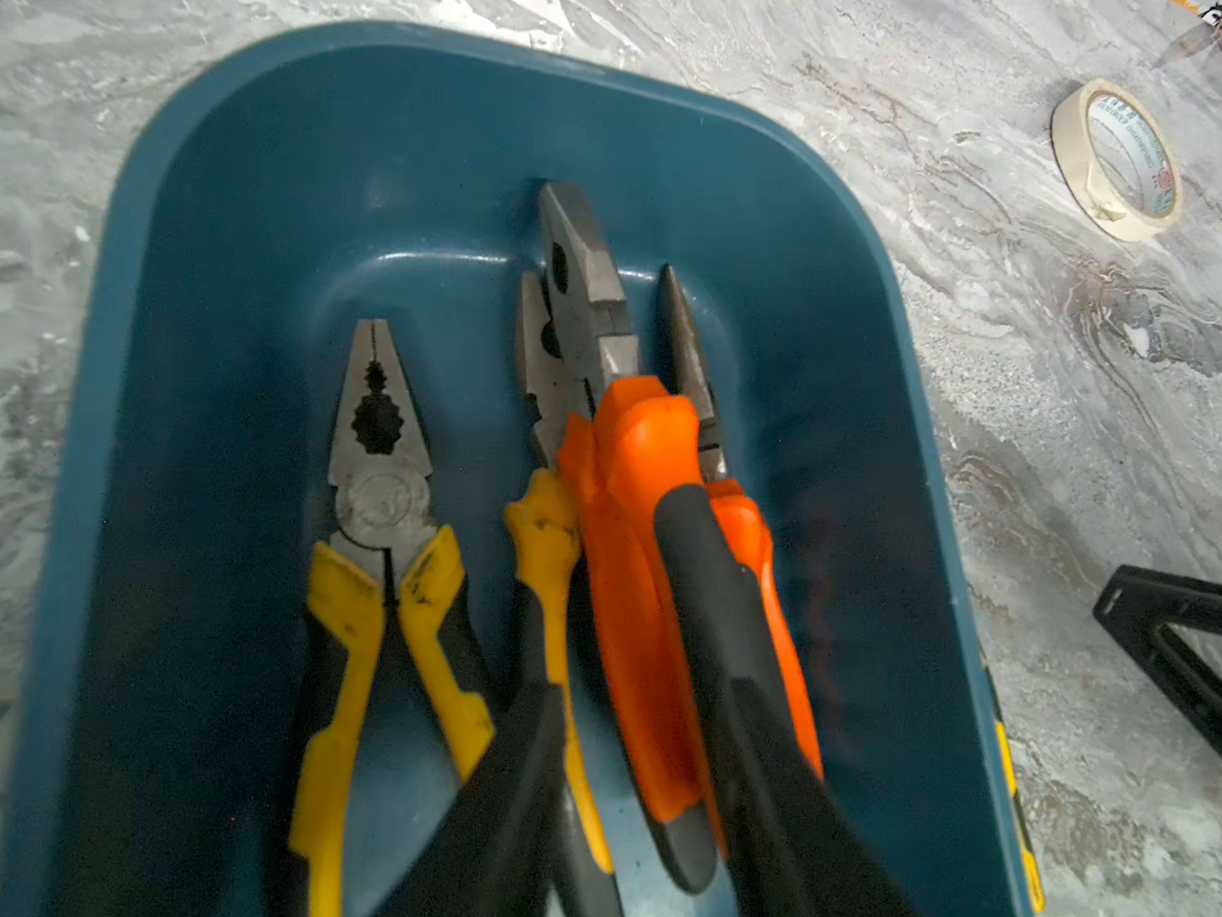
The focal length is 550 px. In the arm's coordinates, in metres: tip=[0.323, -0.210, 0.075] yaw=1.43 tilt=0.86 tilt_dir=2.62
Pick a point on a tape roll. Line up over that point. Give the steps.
Tape roll: pixel (1113, 153)
Where the gripper would land: (600, 692)
Gap right in the image ≈ 0.337 m
Gap up in the image ≈ 0.260 m
Image right, in the arm's axes = (cos(yaw), sin(yaw)) = (cos(1.43), sin(1.43)) = (0.140, 0.990)
Image up, in the arm's axes = (-sin(yaw), cos(yaw)) = (-0.990, 0.140)
Move = gap right × image right + gap up × image up = 0.337 × (0.140, 0.990) + 0.260 × (-0.990, 0.140) = (-0.210, 0.370) m
Goal = tip + move = (0.323, -0.210) + (-0.210, 0.370) = (0.113, 0.160) m
Length of the move = √((-0.210)² + 0.370²) = 0.425 m
Lined up before the move (within 0.02 m)? 0.425 ≥ 0.02, so no
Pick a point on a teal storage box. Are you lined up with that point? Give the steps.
Teal storage box: pixel (329, 186)
Where the gripper would land: (600, 692)
Gap right in the image ≈ -0.066 m
Gap up in the image ≈ 0.104 m
Image right, in the arm's axes = (cos(yaw), sin(yaw)) = (cos(1.43), sin(1.43)) = (0.140, 0.990)
Image up, in the arm's axes = (-sin(yaw), cos(yaw)) = (-0.990, 0.140)
Move = gap right × image right + gap up × image up = -0.066 × (0.140, 0.990) + 0.104 × (-0.990, 0.140) = (-0.112, -0.051) m
Goal = tip + move = (0.323, -0.210) + (-0.112, -0.051) = (0.211, -0.261) m
Length of the move = √((-0.112)² + (-0.051)²) = 0.123 m
Lined up (within 0.02 m)? 0.123 ≥ 0.02, so no
